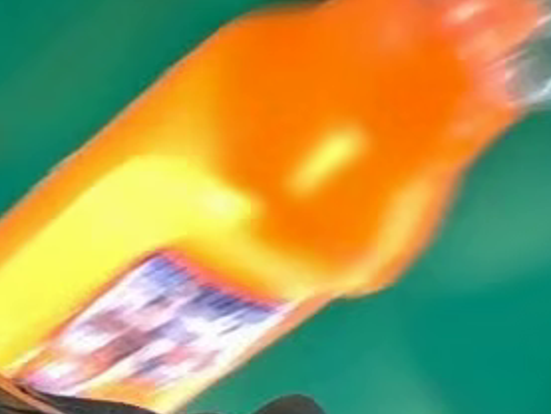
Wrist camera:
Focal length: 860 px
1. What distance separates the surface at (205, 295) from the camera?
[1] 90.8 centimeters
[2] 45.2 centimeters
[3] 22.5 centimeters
3
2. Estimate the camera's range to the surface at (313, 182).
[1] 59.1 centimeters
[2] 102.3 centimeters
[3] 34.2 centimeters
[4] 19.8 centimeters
4
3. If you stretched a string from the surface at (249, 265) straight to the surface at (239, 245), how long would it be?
0.8 centimeters
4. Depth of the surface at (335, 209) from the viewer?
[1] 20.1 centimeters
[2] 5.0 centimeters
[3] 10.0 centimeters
1
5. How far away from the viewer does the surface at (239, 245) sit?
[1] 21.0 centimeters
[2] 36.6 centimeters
1
